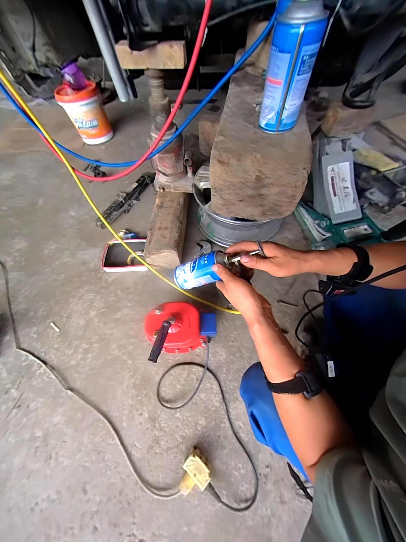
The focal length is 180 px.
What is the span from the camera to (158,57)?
0.480 meters

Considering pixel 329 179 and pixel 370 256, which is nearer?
pixel 370 256

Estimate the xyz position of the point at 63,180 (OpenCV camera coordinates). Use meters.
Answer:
(-0.908, -0.589, 1.149)

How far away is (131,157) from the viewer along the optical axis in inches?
46.92

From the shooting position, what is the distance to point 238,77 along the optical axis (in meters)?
0.454

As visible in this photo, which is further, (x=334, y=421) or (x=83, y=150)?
(x=83, y=150)

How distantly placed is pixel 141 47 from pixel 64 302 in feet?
2.928

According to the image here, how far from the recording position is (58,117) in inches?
58.43

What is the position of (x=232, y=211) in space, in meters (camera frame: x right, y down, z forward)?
(0.066, -0.130, 0.387)

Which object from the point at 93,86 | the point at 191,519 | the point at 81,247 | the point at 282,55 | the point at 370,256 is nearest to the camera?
the point at 282,55

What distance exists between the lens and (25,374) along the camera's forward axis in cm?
65.6

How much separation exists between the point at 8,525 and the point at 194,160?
65.00 inches

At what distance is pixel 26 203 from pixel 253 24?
1334 mm

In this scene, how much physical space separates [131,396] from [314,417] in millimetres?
592

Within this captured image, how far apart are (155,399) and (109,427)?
167mm

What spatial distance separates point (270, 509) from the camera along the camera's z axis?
48.2 centimetres

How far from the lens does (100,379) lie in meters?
0.643

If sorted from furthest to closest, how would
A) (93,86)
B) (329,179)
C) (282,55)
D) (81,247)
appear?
1. (93,86)
2. (81,247)
3. (329,179)
4. (282,55)

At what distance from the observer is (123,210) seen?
0.957m

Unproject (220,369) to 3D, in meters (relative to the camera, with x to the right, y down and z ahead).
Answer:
(0.063, 0.354, 0.637)

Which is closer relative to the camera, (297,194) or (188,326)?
(297,194)

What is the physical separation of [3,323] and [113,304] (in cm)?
45.8

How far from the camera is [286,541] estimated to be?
0.458 metres
